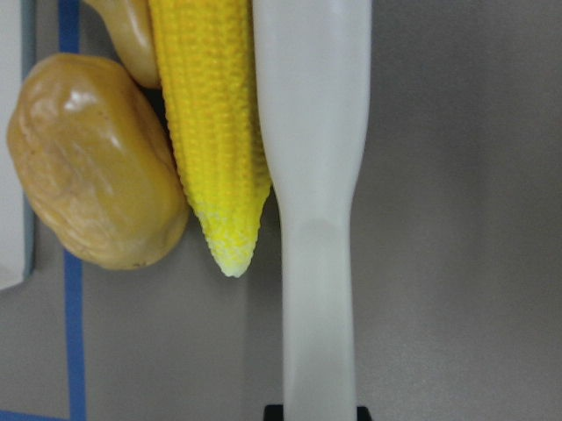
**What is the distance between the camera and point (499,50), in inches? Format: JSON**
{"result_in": 7.0}

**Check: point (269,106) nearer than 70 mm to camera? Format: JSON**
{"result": false}

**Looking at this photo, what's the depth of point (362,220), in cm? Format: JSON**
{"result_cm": 19.8}

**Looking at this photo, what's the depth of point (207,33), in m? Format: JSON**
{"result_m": 0.146}

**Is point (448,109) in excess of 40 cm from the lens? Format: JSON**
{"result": false}

